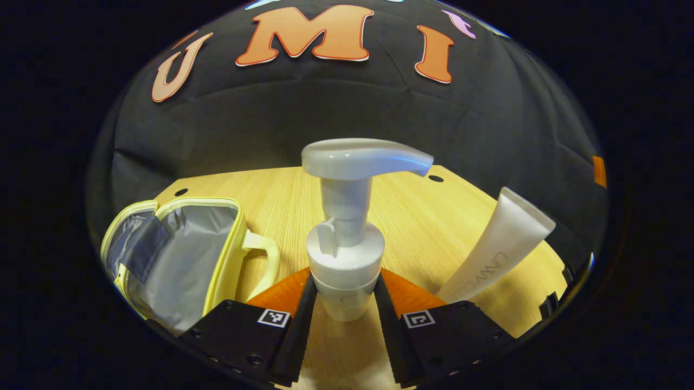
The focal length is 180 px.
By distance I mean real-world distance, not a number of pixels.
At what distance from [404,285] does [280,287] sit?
9.1cm

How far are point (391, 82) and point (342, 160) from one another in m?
0.525

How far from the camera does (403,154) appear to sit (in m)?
0.072

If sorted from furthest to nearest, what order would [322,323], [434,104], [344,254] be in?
1. [434,104]
2. [322,323]
3. [344,254]

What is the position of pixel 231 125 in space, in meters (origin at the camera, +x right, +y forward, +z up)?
(-0.357, 0.409, 0.258)

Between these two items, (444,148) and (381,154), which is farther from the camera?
(444,148)

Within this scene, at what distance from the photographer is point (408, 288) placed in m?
0.104

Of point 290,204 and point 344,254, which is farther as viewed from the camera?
point 290,204

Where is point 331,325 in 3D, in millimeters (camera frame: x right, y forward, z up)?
(-17, 151, -168)

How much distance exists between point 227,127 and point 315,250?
0.549 metres

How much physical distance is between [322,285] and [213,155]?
598mm

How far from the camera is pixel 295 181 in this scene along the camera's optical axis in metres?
0.473

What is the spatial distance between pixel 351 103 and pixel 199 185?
56.3cm

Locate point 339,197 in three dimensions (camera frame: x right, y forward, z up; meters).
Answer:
(-0.003, 0.078, 0.000)

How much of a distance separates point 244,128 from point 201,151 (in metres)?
0.192

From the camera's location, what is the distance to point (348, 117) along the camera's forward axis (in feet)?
1.482

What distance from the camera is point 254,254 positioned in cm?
23.8

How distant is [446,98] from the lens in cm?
45.7

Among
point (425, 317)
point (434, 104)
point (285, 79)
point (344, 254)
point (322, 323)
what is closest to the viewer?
point (425, 317)

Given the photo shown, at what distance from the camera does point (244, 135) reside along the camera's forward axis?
441 millimetres

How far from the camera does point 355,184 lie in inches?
2.94

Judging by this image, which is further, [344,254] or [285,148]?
[285,148]

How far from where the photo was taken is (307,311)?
3.31 inches
